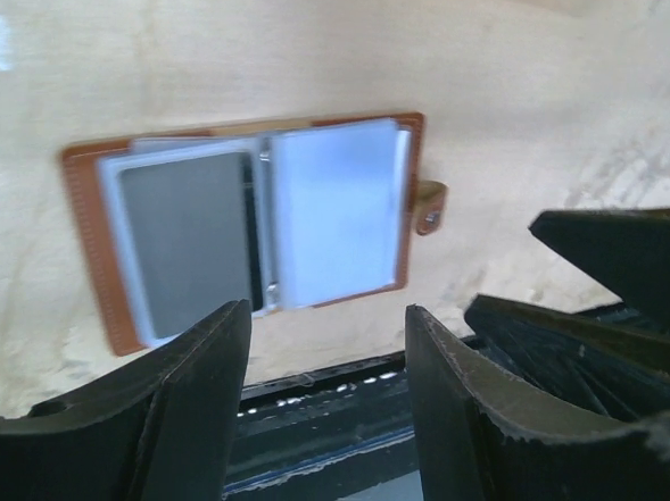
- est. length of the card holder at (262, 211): 16 centimeters
